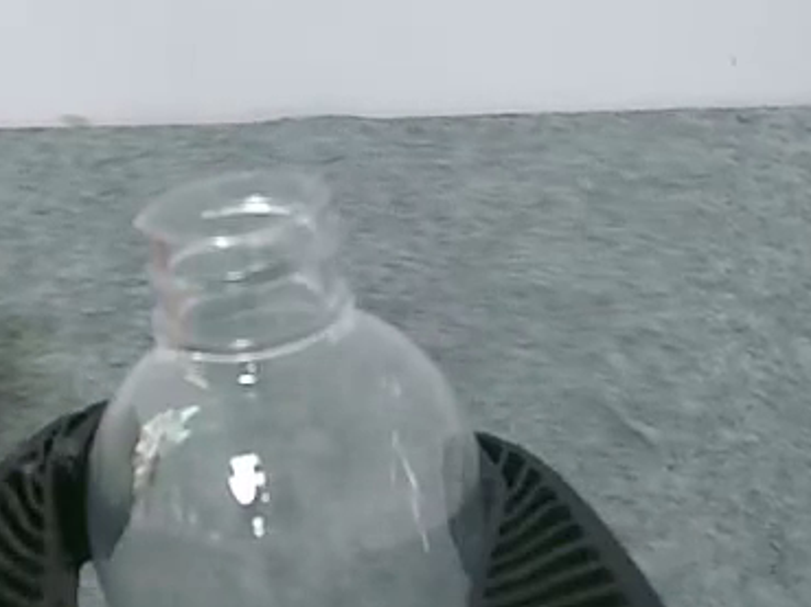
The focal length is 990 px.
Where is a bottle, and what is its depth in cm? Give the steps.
Location: (283, 476)
Endpoints: (90, 466), (476, 466)
Size in the image = 476 - 90 = 386 px
Physical size ≈ 4.6 cm
Distance = focal length × physical size / size in the image = 990 × 4.6 / 386 = 11.8 cm
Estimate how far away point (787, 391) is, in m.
0.338
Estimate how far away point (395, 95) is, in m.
0.493
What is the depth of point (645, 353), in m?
0.351
